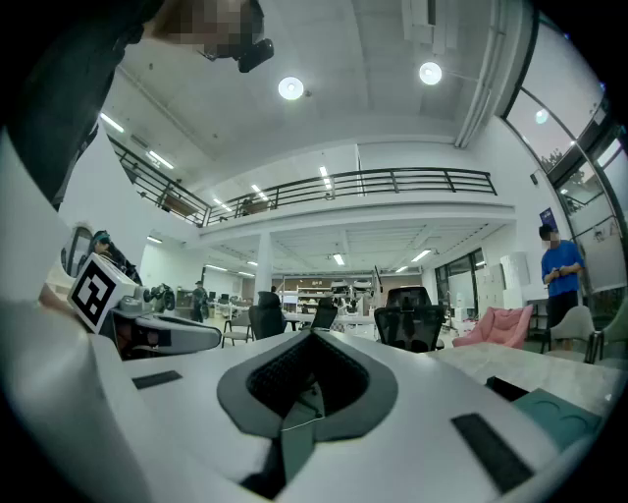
the surface at x=413, y=258 camera depth: 13.4 feet.
the surface at x=444, y=228 camera depth: 9.0 feet.
the surface at x=354, y=188 camera depth: 9.4 feet.
the surface at x=235, y=232 camera depth: 10.3 feet.
the surface at x=231, y=192 camera depth: 19.0 feet.
the surface at x=343, y=242 camera depth: 11.2 feet.
viewer distance to the surface at x=264, y=210: 11.2 feet.
distance from the surface at x=444, y=228 to the surface at x=264, y=210: 14.1 feet.
